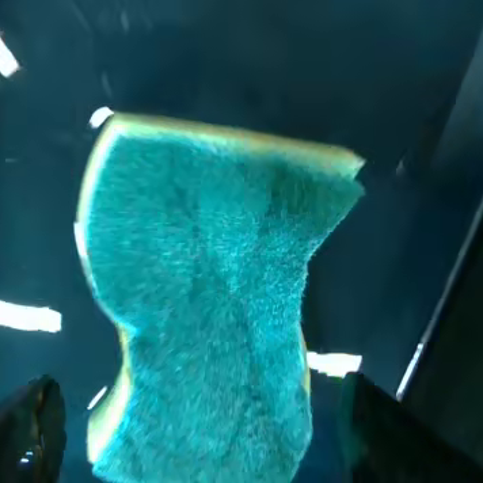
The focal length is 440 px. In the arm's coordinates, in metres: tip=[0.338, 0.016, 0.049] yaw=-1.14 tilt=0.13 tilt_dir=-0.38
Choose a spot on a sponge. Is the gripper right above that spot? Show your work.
Sponge: at (208, 293)
Going straight down, the gripper lands at: (189, 328)
Gap right in the picture: about 0.005 m
Gap up in the picture: about 0.011 m
Picture right, in the arm's axes = (cos(yaw), sin(yaw)) = (cos(-1.14), sin(-1.14)) = (0.418, -0.909)
Picture up, in the arm's axes = (-sin(yaw), cos(yaw)) = (0.909, 0.418)
Move = gap right * picture right + gap up * picture up = 0.005 * (0.418, -0.909) + 0.011 * (0.909, 0.418) = (0.012, 0.000) m
Goal = tip + move = (0.338, 0.016) + (0.012, 0.000) = (0.350, 0.016) m
Length of the move = sqrt(0.012^2 + 0.000^2) = 0.012 m
Lined up (within 0.02 m)? 0.012 < 0.02, so yes
